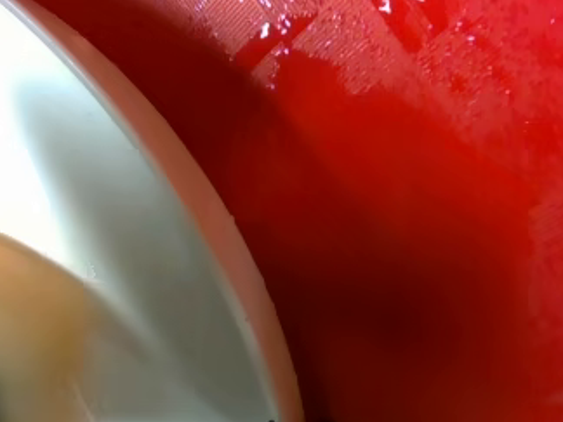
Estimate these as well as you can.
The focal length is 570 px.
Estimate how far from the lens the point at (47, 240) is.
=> about 0.106 m
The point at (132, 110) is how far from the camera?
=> about 0.094 m
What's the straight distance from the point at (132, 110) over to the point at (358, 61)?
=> about 0.038 m
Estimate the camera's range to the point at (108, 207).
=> about 0.098 m
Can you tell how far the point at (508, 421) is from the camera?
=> about 0.083 m
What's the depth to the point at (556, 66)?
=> about 0.069 m
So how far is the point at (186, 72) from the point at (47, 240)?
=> about 0.042 m
